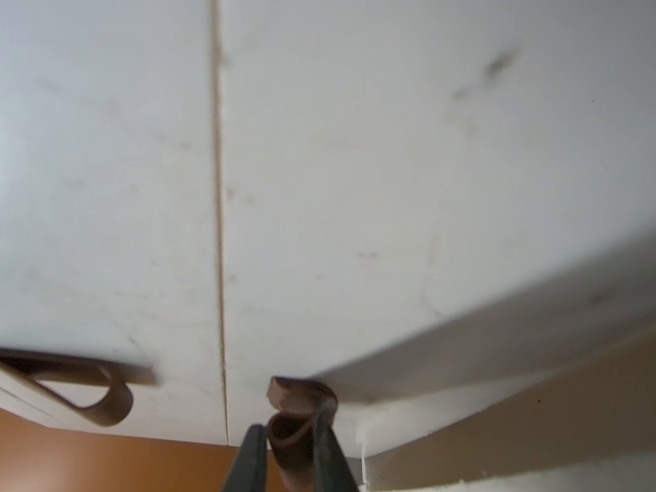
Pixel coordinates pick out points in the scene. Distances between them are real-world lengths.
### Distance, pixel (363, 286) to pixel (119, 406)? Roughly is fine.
8 centimeters

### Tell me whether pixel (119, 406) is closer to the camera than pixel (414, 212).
no

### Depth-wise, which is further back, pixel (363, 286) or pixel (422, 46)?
pixel (363, 286)

